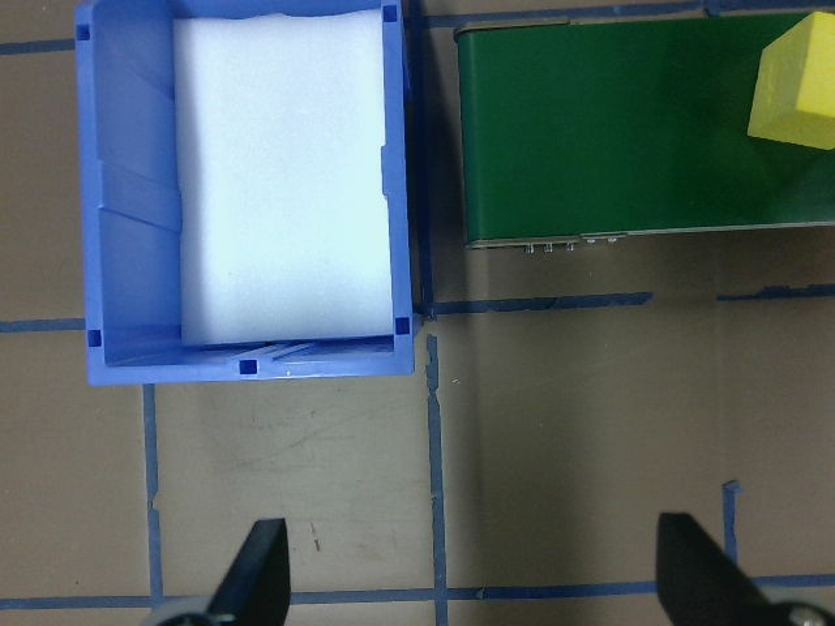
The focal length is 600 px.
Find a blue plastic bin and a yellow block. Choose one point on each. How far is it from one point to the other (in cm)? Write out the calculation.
Blue plastic bin: pixel (123, 35), depth ≈ 43.0 cm
Yellow block: pixel (792, 111), depth ≈ 37.7 cm
Gap across the image ≈ 45.2 cm
Depth gap = 43.0 − 37.7 = 5.3 cm
Straight-line distance = √(gap across the image² + depth gap²) = √(45.2² + 5.3²) = 45.5 cm
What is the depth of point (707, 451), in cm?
49.7
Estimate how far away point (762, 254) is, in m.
0.493
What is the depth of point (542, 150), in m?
0.434
